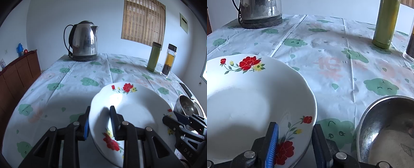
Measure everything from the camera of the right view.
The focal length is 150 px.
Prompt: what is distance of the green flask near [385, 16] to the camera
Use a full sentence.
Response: Along the camera's viewing axis, the green flask near [385, 16] is 340 millimetres out.

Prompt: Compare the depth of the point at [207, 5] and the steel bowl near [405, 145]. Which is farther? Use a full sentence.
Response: As for the point at [207, 5] and the steel bowl near [405, 145], the farther away is the point at [207, 5].

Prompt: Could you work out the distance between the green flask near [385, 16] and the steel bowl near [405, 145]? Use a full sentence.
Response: As the crow flies, the green flask near [385, 16] to the steel bowl near [405, 145] is 347 millimetres.

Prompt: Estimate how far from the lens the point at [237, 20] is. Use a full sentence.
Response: The camera depth at the point at [237, 20] is 559 millimetres.

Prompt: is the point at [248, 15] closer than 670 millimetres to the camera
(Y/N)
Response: Y.

